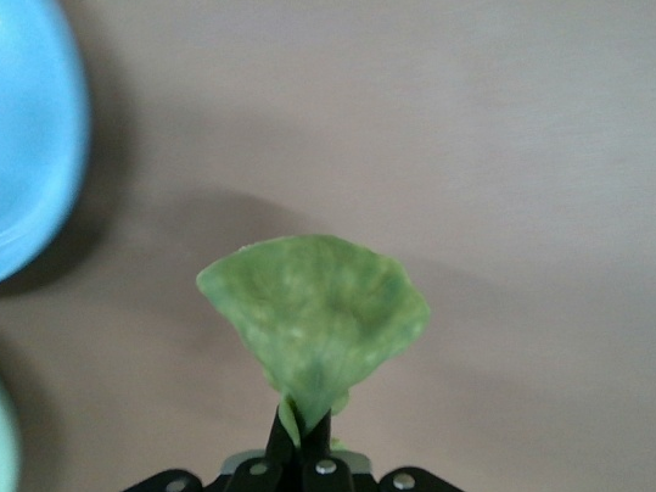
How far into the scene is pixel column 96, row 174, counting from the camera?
24.8 centimetres

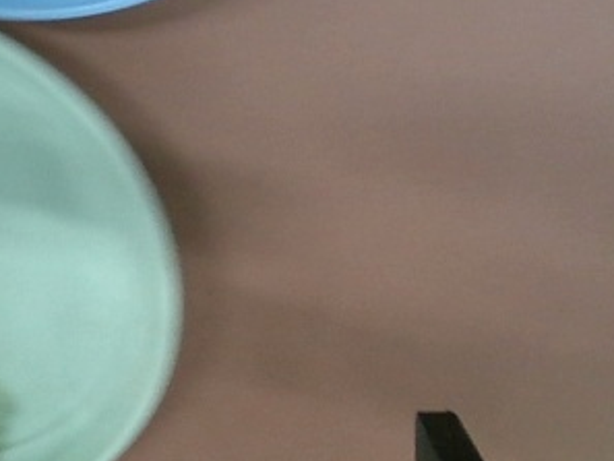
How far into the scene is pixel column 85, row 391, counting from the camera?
28.1 centimetres

